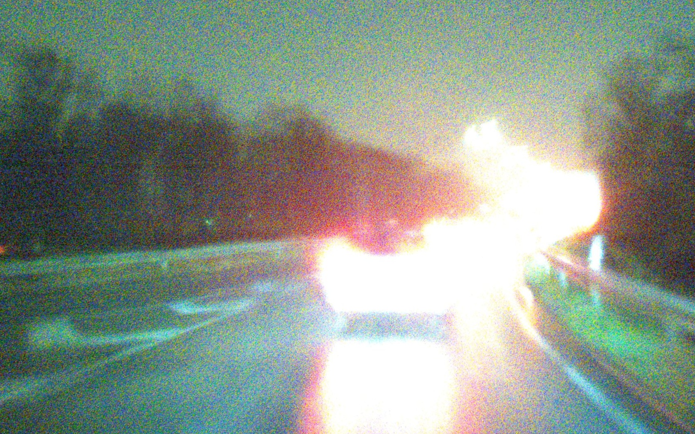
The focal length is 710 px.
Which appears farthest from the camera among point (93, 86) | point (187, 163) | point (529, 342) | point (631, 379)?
point (187, 163)

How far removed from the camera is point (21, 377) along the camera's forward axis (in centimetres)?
718

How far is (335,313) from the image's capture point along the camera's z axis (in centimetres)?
984

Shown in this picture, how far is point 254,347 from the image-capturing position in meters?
8.88

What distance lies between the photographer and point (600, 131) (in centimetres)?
5735

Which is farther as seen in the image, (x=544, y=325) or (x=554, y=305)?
(x=554, y=305)

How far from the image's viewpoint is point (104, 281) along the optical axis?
63.4 feet

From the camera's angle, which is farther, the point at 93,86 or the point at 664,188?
the point at 93,86

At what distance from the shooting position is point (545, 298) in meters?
13.9

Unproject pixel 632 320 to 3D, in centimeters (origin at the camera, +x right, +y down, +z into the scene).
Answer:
(431, 149, 1053)

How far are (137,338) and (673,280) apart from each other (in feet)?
33.4

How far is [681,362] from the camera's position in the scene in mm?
7150

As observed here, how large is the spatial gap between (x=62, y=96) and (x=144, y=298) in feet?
114

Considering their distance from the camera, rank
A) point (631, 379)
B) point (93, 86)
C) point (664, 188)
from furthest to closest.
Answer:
point (93, 86) → point (664, 188) → point (631, 379)

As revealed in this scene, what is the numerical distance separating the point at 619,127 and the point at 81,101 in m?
40.9

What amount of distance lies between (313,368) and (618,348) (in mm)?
3665

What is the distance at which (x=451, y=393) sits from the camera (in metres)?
6.47

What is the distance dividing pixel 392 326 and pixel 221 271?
629 inches

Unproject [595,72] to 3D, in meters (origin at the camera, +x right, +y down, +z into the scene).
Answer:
(20.18, -11.17, 56.83)

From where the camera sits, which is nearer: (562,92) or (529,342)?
(529,342)

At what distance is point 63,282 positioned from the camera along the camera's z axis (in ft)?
59.9

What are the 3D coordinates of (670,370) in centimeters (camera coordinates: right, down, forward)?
(316, 144, 680)

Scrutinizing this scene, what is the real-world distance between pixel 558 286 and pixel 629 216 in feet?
148
